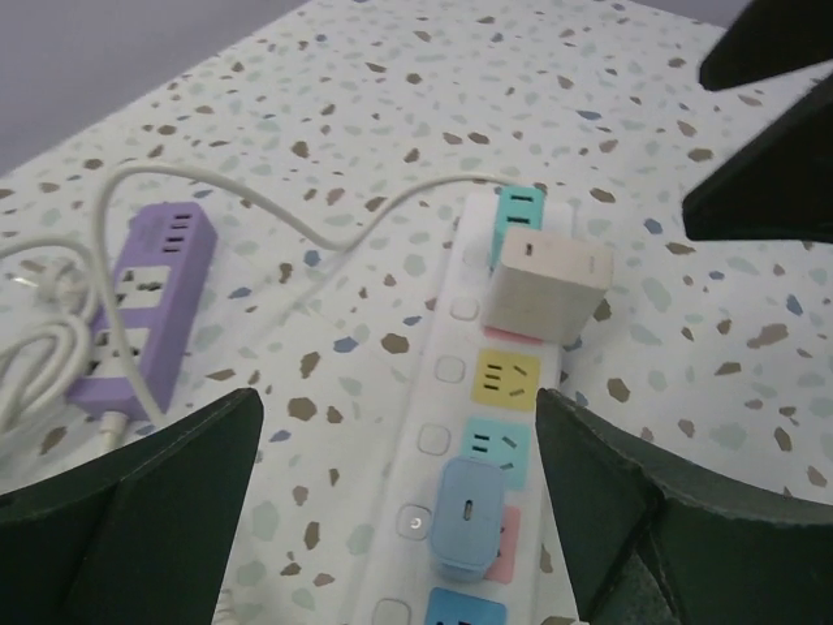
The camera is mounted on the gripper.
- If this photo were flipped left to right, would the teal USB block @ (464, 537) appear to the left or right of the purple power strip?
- Left.
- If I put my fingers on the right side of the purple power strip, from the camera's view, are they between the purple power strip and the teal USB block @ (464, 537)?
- Yes.
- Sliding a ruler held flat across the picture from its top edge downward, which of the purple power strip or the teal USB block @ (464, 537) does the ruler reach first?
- The purple power strip.
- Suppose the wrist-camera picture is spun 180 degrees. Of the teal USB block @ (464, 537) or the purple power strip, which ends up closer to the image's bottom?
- The purple power strip.
